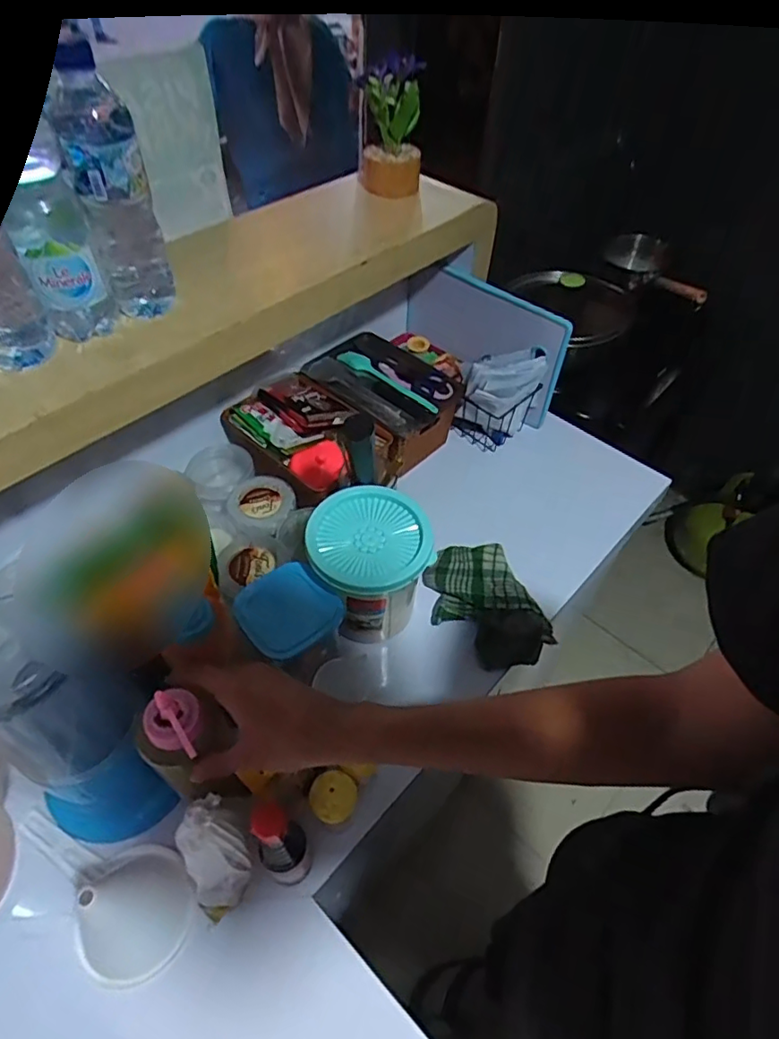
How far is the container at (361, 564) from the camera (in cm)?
66.5
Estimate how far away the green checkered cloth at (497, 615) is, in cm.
69.9
